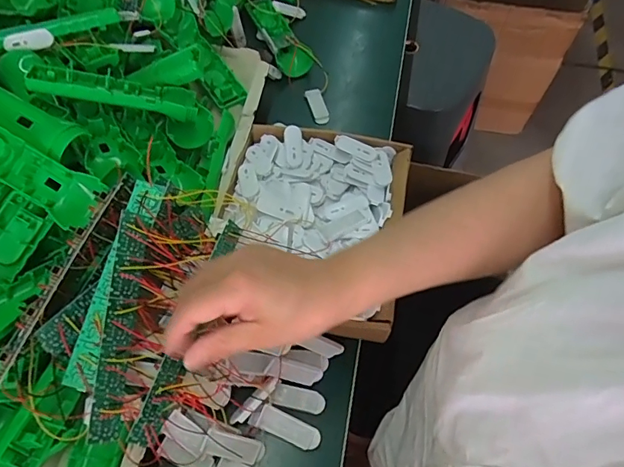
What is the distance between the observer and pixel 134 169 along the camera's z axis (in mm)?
420

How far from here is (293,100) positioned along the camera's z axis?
612 millimetres

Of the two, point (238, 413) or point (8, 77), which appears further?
point (8, 77)

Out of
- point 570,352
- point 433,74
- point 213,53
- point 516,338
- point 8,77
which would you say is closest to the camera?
point 570,352

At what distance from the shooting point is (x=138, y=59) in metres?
0.529

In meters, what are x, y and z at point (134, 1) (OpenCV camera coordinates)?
(-0.199, -0.261, 0.517)

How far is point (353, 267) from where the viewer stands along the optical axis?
0.315m

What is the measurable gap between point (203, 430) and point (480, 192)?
0.297 metres

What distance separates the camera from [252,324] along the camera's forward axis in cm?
29.7

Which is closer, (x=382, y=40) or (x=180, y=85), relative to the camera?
(x=180, y=85)

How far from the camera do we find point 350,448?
77.3 cm

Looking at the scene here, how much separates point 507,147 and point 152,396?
1327mm

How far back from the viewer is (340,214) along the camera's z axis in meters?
0.474

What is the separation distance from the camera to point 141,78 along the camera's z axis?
50.1 centimetres

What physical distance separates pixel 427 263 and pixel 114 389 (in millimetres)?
249

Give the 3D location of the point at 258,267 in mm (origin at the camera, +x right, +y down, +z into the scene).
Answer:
(-34, 22, 293)

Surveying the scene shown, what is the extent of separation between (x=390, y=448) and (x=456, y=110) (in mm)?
712

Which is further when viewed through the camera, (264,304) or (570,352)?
(264,304)

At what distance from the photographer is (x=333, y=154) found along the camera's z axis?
499mm

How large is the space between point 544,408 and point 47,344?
1.086ft

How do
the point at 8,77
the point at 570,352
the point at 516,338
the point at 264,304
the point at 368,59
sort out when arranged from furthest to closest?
the point at 368,59 > the point at 8,77 > the point at 264,304 > the point at 516,338 > the point at 570,352

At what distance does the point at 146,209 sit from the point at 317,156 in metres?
0.196

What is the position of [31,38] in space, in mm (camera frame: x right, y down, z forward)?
(-280, -195, 459)
